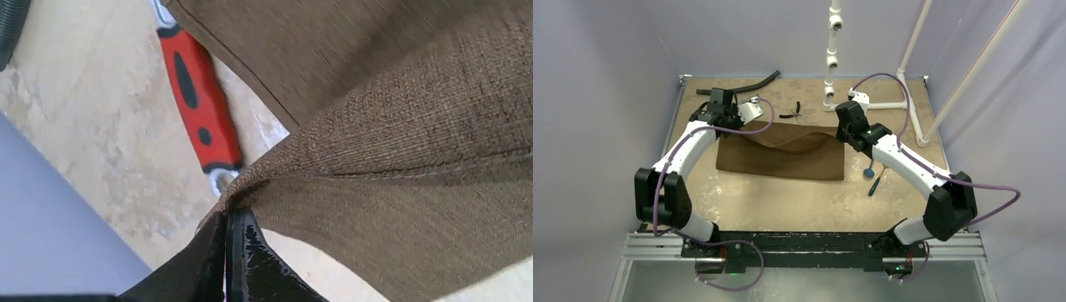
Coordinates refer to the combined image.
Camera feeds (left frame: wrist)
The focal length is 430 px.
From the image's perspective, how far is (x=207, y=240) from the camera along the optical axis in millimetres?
111

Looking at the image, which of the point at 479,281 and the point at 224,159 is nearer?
the point at 479,281

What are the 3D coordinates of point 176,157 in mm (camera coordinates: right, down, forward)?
(-72, 6, 343)

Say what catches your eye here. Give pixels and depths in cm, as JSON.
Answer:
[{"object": "red-handled wrench", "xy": [198, 107], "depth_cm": 29.3}]

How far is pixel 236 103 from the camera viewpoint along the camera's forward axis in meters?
0.30

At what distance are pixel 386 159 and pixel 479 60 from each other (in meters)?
0.06

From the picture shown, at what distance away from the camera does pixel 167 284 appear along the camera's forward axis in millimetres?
83

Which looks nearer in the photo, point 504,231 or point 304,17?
point 504,231

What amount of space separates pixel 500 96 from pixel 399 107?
3.9 cm

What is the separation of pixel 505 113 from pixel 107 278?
39.7 cm

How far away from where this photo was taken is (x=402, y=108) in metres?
0.18

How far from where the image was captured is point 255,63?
0.28m

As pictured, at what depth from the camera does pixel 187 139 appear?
330mm

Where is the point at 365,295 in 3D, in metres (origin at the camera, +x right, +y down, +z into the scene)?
(0.069, 0.102, 0.307)

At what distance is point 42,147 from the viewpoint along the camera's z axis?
42.7 cm

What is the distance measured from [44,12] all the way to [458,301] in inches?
14.89

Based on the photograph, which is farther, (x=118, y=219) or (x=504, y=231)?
(x=118, y=219)

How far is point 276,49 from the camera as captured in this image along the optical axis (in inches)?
10.48
